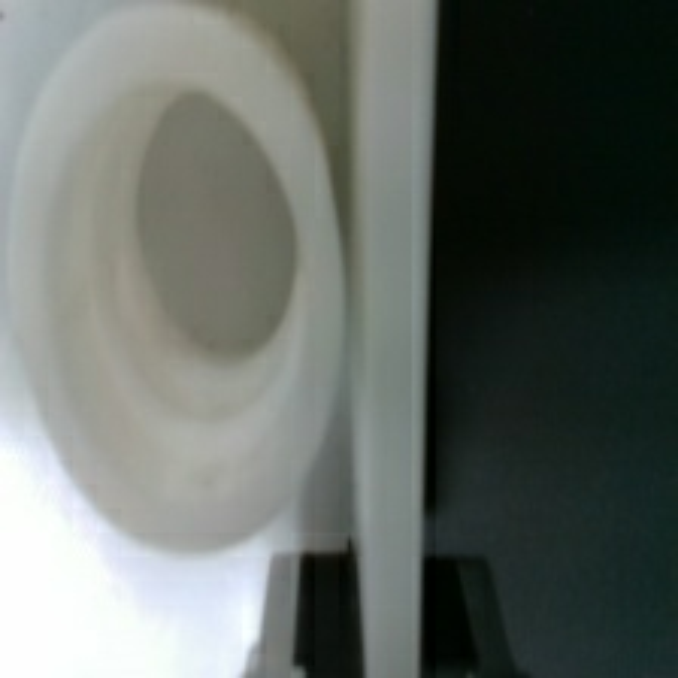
Question: Give an estimate of the distance between the spot at pixel <628, 582> and the spot at pixel <585, 622>. (Unit: inches) Answer in JSON.
Answer: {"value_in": 0.4}

Question: Give an estimate of the distance between the spot at pixel <606, 531> and the spot at pixel <582, 618>. (Unit: inches) Answer in JSON.
Answer: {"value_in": 0.5}

Question: In this picture, how far from the camera is the spot at pixel <628, 582>? (Unit: inches) Answer in JSON.
Answer: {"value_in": 4.2}

Question: distance from camera to the spot at pixel <606, 531>? (Unit: inches) Answer in JSON.
Answer: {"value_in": 4.1}

